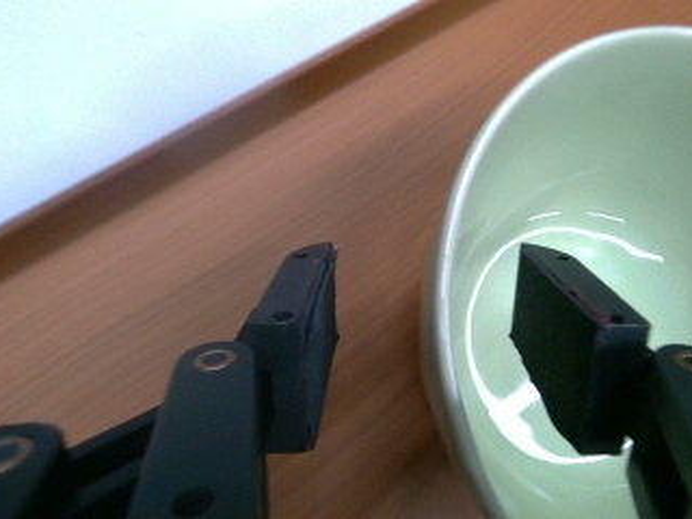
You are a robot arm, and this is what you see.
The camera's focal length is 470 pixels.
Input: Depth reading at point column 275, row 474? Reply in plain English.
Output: The range from the camera to point column 275, row 474 is 12.2 cm.
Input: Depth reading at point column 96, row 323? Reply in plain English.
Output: The range from the camera to point column 96, row 323 is 12.4 cm.
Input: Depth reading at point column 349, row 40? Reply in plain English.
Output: The range from the camera to point column 349, row 40 is 14.3 cm.
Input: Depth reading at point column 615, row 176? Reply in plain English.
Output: The range from the camera to point column 615, row 176 is 12.9 cm.
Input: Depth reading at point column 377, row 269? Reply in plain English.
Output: The range from the camera to point column 377, row 269 is 13.8 cm.
